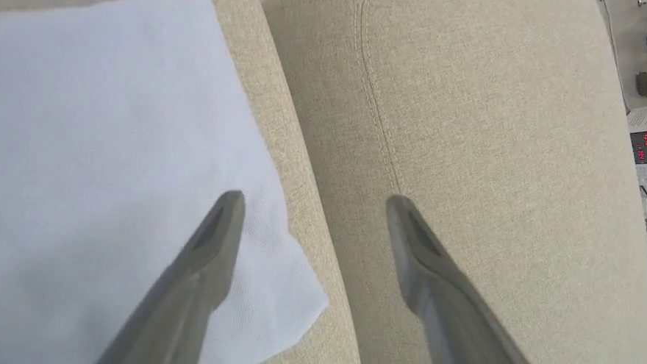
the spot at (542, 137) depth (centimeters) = 31.4
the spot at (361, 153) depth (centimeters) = 25.2
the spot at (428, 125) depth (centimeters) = 25.9
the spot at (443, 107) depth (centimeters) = 26.4
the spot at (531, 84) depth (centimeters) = 31.0
